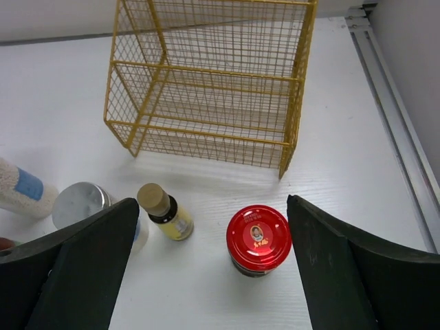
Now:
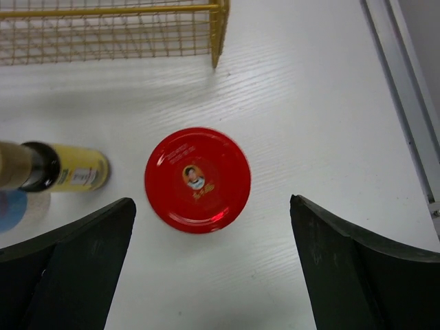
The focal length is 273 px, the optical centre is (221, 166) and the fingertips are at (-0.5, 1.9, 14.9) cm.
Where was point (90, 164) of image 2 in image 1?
[186, 220]
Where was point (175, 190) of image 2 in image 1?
[244, 238]
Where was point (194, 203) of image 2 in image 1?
[253, 249]
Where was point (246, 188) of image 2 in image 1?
[287, 248]
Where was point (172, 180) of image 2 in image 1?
[243, 232]
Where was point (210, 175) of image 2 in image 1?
[266, 235]
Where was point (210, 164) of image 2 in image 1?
[268, 228]
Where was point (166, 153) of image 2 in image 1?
[243, 215]
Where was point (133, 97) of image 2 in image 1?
[220, 186]
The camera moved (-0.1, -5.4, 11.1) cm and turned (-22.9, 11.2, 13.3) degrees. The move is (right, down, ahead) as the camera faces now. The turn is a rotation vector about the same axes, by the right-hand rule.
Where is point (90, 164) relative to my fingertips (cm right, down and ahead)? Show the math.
Match in image 1: (186, 220)
Lens distortion: small
Without the rotation = (186, 220) rotated by (22.9, -11.2, -13.3) degrees = (131, 123)
Shift in x = 131 - 90 = 41 px
Pixels from centre = 131 - 221 = -90 px
Depth = (focal length × move right - pixels from centre × move ahead) / shift = (273 × (-0.1) - (-90) × 11.1) / 41 = (-27.3 - (-999)) / 41 = 971.7 / 41 = 23.7 cm
Right of the camera = (x - centre x) × depth / focal length = (90 - 221) × 23.7 / 273 = -11.4 cm
Down from the camera = (y - centre y) × depth / focal length = (164 - 166) × 23.7 / 273 = -0.2 cm
Offset = (right, down, depth) - fingertips = (-11.4, -0.2, 23.7) - (-0.5, 1.9, 14.9) = (-10.9, -2.1, 8.8) cm
Would closing now pinch that exact spot? no
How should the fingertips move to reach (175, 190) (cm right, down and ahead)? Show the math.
Match in image 1: (244, 238)
Lens distortion: small
Without the rotation = (244, 238) rotated by (22.9, -11.2, -13.3) degrees = (193, 127)
Shift in y = 127 - 190 = -63 px
Pixels from centre = 127 - 166 = -39 px
Depth = (focal length × move down - pixels from centre × move ahead) / shift = (273 × (-5.4) - (-39) × 11.1) / (-63) = (-1474.2 - (-432.9)) / (-63) = -1041.3 / (-63) = 16.5 cm
Right of the camera = (x - centre x) × depth / focal length = (175 - 221) × 16.5 / 273 = -2.8 cm
Down from the camera = (y - centre y) × depth / focal length = (190 - 166) × 16.5 / 273 = 1.5 cm
Offset = (right, down, depth) - fingertips = (-2.8, 1.5, 16.5) - (-0.5, 1.9, 14.9) = (-2.3, -0.4, 1.6) cm
Would closing now pinch that exact spot? maybe
